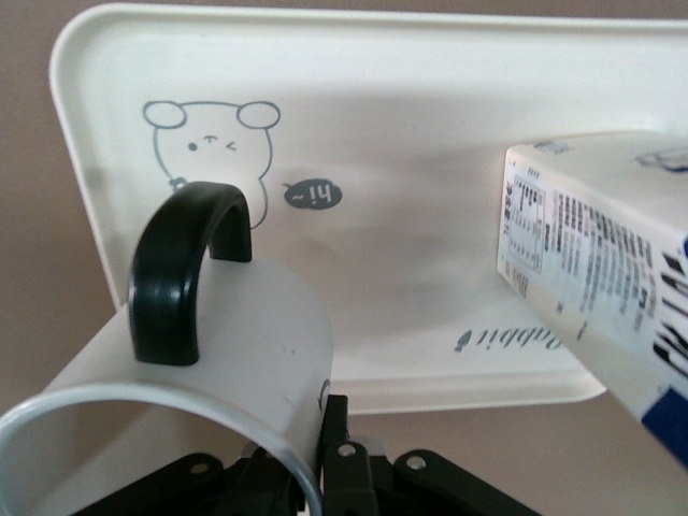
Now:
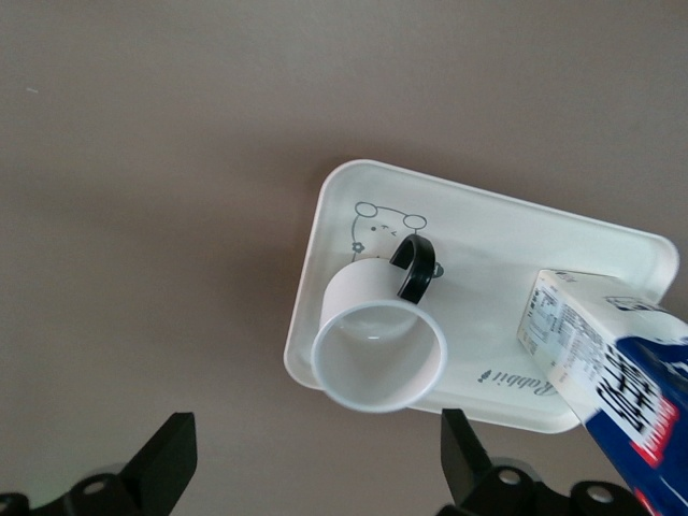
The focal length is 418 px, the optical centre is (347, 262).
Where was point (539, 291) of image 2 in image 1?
[512, 186]
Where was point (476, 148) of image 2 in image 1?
out of view
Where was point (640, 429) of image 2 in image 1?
out of view
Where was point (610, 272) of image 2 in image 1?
[631, 123]
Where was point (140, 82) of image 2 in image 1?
out of view
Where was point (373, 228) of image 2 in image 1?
[192, 146]
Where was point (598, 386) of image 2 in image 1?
[656, 342]
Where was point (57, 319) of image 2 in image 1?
out of view
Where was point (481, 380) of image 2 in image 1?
[459, 348]
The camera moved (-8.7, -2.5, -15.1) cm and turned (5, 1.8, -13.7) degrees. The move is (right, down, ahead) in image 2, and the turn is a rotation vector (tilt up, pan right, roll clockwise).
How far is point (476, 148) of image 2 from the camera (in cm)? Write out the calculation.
Same point in image 1: out of view, so can't triangulate
Estimated depth: about 32.2 cm
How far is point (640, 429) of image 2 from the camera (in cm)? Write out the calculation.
Same point in image 1: out of view, so can't triangulate
Estimated depth: about 24.6 cm
